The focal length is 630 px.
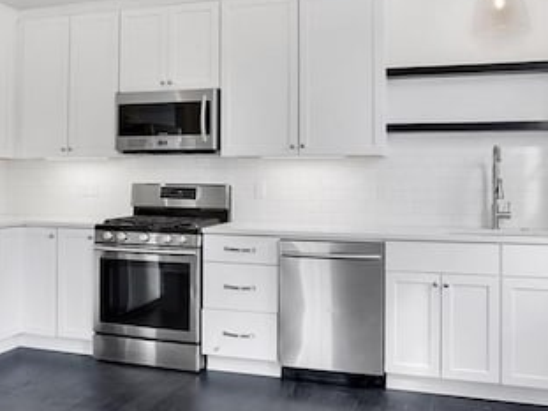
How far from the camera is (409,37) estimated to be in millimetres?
4256

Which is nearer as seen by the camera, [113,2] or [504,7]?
[504,7]

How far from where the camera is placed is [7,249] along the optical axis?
13.9ft

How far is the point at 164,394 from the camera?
3583 mm

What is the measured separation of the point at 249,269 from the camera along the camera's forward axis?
3973 mm

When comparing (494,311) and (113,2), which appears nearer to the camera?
(494,311)

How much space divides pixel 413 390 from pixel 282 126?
1.78 metres

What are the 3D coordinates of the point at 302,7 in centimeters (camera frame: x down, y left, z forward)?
(-128, -18, 408)

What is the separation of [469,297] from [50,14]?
3.48 metres

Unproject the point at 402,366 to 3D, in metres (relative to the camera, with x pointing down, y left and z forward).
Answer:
(0.91, -0.72, 3.73)

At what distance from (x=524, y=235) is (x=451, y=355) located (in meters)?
0.78

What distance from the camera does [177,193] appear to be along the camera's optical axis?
4.64 m

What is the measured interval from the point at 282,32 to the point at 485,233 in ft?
5.76

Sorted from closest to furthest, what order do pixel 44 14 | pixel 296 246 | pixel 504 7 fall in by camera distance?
1. pixel 504 7
2. pixel 296 246
3. pixel 44 14

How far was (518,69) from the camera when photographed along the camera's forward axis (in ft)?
13.3

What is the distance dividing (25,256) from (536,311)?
3275mm

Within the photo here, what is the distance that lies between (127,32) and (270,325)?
7.41 feet

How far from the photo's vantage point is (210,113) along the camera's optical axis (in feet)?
13.9

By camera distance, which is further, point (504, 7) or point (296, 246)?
point (296, 246)

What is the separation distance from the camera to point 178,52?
14.2ft

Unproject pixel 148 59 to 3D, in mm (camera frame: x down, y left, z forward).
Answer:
(-1033, 886, 4366)

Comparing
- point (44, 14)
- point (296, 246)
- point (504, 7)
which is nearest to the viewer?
point (504, 7)

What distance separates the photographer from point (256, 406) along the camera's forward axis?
344 centimetres
